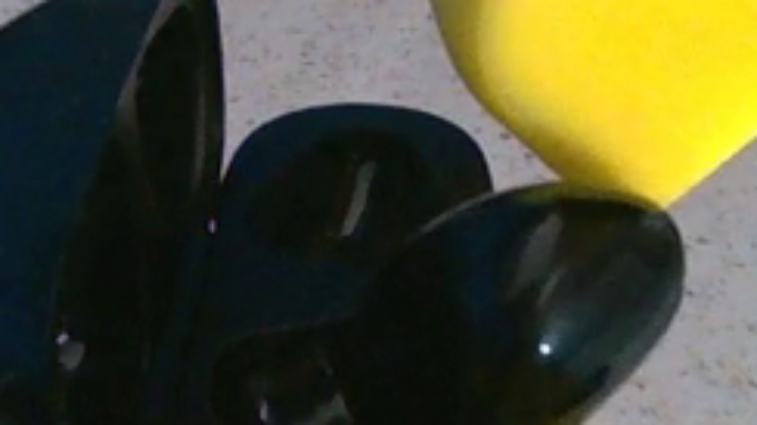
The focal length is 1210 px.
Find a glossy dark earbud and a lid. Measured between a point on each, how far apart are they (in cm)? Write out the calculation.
Glossy dark earbud: at (522, 305), depth ~ 6.3 cm
Lid: at (48, 181), depth ~ 6.5 cm
Offset across the image ~ 2.6 cm
Depth offset = 6.5 - 6.3 = 0.2 cm
Straight-line distance = sqrt(offset across the image**2 + depth offset**2) = sqrt(2.6**2 + 0.2**2) = 2.6 cm
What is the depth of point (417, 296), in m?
0.068
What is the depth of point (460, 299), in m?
0.064
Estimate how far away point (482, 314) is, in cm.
6.3
